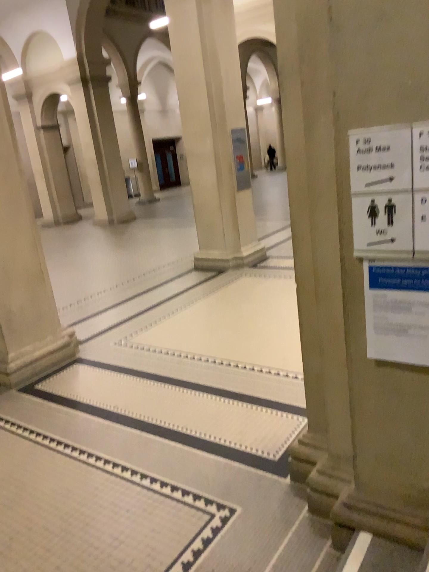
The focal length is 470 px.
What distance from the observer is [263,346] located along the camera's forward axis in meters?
4.19

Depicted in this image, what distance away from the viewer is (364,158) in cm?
169

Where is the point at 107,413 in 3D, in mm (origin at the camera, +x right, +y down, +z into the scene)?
(-761, 957, 3389)

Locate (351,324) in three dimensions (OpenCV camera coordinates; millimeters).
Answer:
(562, 181, 1938)

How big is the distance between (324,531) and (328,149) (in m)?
1.75

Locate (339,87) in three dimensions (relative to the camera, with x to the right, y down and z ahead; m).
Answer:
(0.47, -0.71, 1.75)

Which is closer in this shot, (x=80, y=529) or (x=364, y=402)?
(x=364, y=402)

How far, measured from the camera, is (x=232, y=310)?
491 cm

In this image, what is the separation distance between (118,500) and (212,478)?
20.8 inches

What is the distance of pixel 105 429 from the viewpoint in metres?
3.29

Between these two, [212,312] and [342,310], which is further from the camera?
[212,312]

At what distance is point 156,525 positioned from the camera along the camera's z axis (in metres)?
2.42

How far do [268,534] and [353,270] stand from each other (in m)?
1.35

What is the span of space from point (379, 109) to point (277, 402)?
7.25ft

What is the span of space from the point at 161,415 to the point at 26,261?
202cm

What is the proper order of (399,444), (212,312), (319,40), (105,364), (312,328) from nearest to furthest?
(319,40) → (399,444) → (312,328) → (105,364) → (212,312)

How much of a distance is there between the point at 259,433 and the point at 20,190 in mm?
3007

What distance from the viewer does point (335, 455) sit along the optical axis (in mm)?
2309

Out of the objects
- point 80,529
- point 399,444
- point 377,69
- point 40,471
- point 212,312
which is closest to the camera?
point 377,69

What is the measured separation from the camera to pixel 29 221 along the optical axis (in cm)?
436

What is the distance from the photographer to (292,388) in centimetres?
358

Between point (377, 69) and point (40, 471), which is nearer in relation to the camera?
point (377, 69)

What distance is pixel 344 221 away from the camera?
1826 millimetres
